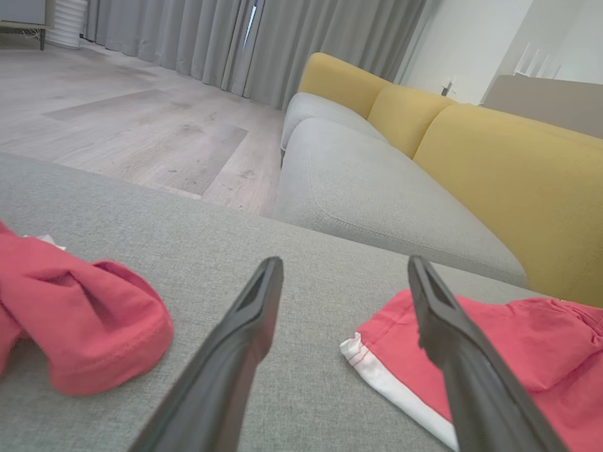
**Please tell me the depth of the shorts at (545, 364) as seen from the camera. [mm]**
229 mm

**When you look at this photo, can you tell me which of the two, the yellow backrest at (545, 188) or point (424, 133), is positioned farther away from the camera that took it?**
point (424, 133)

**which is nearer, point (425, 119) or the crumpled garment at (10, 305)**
the crumpled garment at (10, 305)

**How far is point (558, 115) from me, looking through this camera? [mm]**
1149 mm

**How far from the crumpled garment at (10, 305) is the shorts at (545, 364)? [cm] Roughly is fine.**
34 cm

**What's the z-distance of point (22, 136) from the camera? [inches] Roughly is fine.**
47 in

